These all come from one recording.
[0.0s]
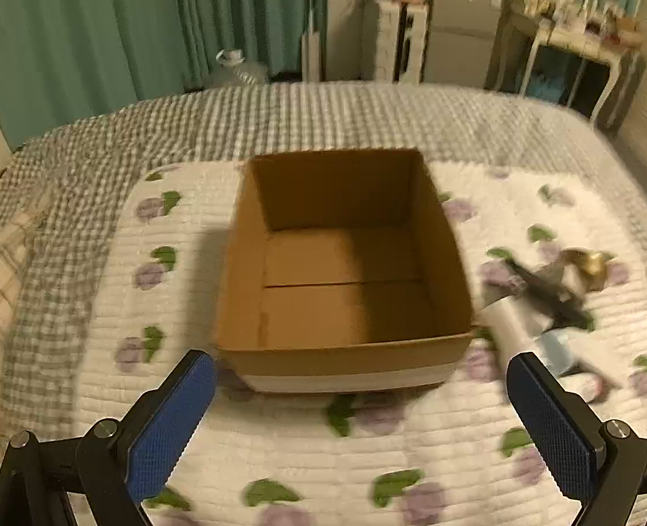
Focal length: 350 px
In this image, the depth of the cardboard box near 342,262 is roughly 36 centimetres.
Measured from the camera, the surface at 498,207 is 44 centimetres away.
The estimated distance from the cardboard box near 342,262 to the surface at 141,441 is 30 centimetres.
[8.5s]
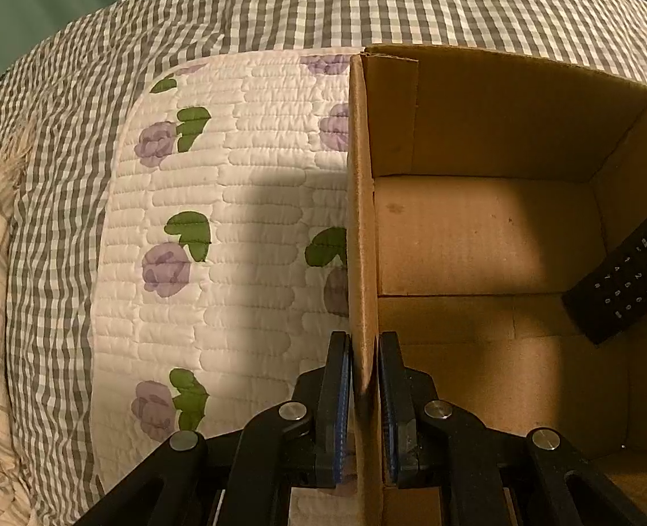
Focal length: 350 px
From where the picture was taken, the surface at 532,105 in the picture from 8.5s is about 15 centimetres away.
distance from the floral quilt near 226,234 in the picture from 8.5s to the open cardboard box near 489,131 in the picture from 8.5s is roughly 17 centimetres
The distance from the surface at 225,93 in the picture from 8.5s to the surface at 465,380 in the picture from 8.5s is 26 centimetres.
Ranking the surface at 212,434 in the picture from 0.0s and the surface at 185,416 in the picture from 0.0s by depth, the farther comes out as the surface at 212,434 in the picture from 0.0s.
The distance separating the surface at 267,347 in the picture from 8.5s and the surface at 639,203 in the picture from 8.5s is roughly 24 centimetres.
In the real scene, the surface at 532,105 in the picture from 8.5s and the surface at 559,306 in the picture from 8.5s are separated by 12 centimetres, point to point.
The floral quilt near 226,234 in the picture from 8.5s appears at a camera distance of 22 centimetres.
